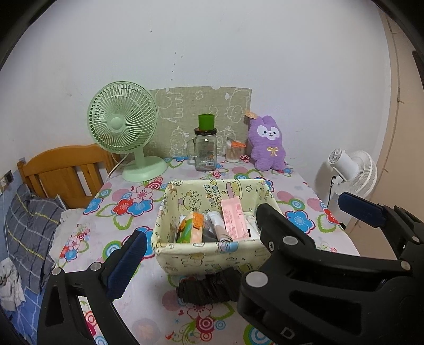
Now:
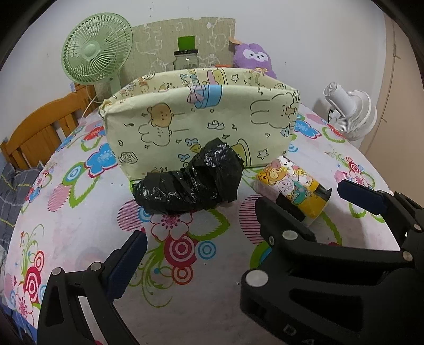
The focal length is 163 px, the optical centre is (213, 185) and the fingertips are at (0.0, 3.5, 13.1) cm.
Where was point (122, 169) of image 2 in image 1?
[159, 263]
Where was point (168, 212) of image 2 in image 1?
[197, 303]
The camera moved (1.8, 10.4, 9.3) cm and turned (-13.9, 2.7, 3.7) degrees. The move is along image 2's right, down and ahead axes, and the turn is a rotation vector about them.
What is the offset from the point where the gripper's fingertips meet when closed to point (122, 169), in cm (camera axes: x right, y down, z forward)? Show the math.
Match in image 1: (159, 263)
Lens distortion: too large to triangulate
Depth by eye ~ 16.4 cm
Right of the camera ~ -10.4 cm
Down from the camera ~ -1.8 cm
Offset = (right, down, depth) - fingertips = (-10.4, -1.8, 16.4) - (0.0, 3.5, 13.1) = (-10.4, -5.3, 3.3) cm
Between the fingers? no
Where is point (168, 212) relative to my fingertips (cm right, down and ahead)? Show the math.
Match in image 1: (197, 303)
Lens distortion: too large to triangulate
Depth by eye ~ 14.1 cm
Right of the camera = (x - centre x) * depth / focal length = (168 - 213) * 14.1 / 163 = -3.9 cm
Down from the camera = (y - centre y) * depth / focal length = (212 - 185) * 14.1 / 163 = 2.3 cm
Offset = (right, down, depth) - fingertips = (-3.9, 2.3, 14.1) - (0.0, 3.5, 13.1) = (-3.9, -1.2, 1.0) cm
Between the fingers? maybe
